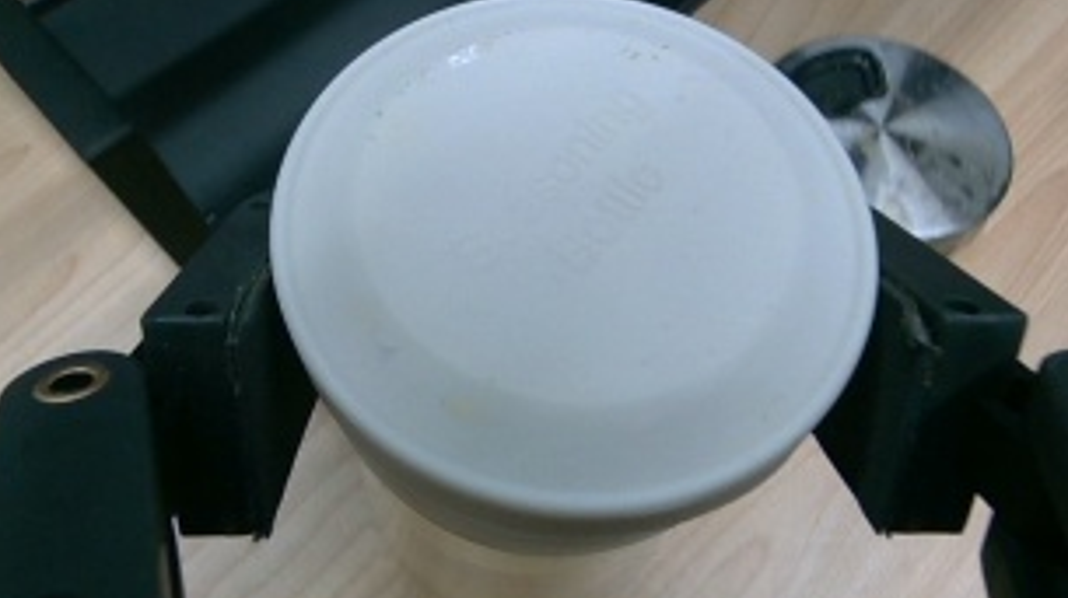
Q1. Shifting the white-lidded jar which way, left or right in the camera view, would widen the horizontal gap between it and the round silver lid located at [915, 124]?
(a) right
(b) left
A1. b

Q2. Which side edge, right or left, would the round silver lid leave the frame through if it took the shortest horizontal path out?
(a) right
(b) left
A2. a

Q3. If an editor dragged the two together until they overlapped, respecting occlusion by depth, which of the round silver lid or the white-lidded jar would get covered?
(a) the round silver lid
(b) the white-lidded jar
A3. a

Q4. If this image were a map with north pointing up, which of the white-lidded jar or the round silver lid would lie further north?
(a) the white-lidded jar
(b) the round silver lid
A4. b

Q5. To touch the white-lidded jar, would the camera have to travel farther than the round silver lid is from it?
(a) no
(b) yes
A5. a

